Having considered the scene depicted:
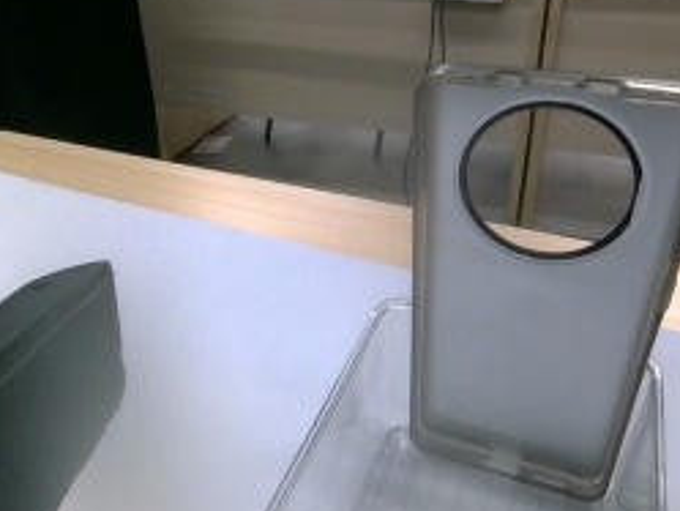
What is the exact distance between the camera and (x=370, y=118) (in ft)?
5.081

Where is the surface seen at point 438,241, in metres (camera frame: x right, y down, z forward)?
(0.033, -0.005, 0.201)

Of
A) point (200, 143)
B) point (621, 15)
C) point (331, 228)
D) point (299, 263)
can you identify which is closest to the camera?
point (299, 263)

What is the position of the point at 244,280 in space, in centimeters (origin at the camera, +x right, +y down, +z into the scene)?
(-5.8, 1.5, 36.3)

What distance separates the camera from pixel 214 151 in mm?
2111

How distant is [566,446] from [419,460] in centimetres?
6.0

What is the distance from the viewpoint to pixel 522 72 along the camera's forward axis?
6.32 inches

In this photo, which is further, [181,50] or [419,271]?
[181,50]

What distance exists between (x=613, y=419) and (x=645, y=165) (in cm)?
10.0

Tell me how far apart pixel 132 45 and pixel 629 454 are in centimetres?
130.9

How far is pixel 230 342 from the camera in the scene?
1.050ft

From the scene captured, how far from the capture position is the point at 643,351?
19.4cm

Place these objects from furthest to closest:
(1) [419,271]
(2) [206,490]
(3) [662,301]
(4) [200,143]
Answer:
(4) [200,143]
(2) [206,490]
(1) [419,271]
(3) [662,301]

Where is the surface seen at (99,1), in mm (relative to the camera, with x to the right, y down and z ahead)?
(-500, -530, 1228)

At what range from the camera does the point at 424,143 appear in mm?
181

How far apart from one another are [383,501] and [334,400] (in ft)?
0.242

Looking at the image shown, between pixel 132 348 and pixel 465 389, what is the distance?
183 millimetres

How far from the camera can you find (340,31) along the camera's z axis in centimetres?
143.9

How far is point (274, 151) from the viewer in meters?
2.069

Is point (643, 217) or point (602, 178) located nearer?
point (643, 217)

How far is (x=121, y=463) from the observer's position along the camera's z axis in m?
0.261

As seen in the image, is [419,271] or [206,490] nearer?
[419,271]

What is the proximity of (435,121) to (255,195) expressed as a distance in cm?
33.4
